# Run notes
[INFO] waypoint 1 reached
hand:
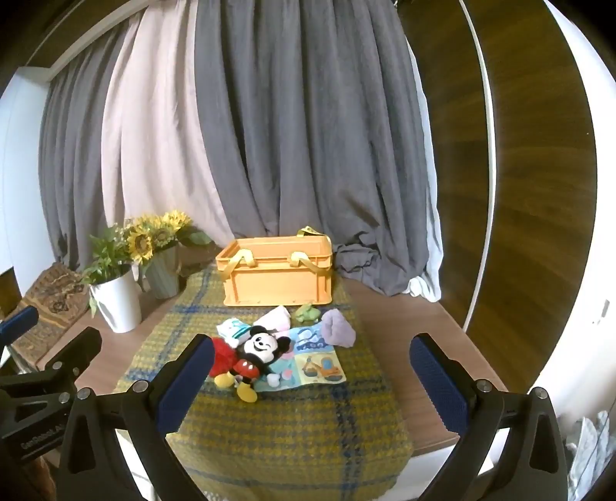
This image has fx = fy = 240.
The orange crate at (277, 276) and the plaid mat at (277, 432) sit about 373 millimetres from each other.
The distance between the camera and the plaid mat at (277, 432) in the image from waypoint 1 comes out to 277 millimetres.
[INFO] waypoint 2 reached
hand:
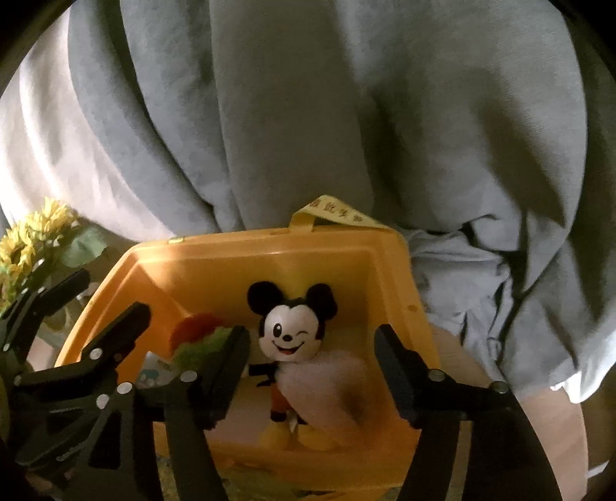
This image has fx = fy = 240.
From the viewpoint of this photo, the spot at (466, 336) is 243 millimetres away.
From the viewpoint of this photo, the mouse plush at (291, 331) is 200 millimetres away.
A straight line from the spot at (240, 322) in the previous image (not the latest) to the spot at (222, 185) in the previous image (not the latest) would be 449 millimetres long.
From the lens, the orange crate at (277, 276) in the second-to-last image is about 582 millimetres away.
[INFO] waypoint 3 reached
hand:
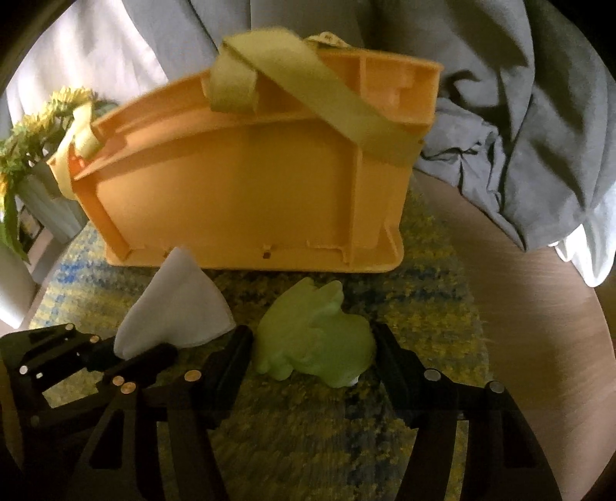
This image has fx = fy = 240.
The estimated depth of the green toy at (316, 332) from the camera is 91 millimetres.
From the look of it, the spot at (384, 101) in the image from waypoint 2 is 184 millimetres from the camera.
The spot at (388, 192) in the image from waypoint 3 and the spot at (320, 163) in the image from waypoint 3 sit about 45 millimetres from each other.
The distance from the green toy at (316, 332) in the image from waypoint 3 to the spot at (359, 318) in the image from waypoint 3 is 25 millimetres.
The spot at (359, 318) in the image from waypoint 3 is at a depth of 106 millimetres.
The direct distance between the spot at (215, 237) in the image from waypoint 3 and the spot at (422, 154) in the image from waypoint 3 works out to 270 millimetres.
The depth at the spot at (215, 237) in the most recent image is 166 millimetres.
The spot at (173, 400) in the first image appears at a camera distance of 63 millimetres.
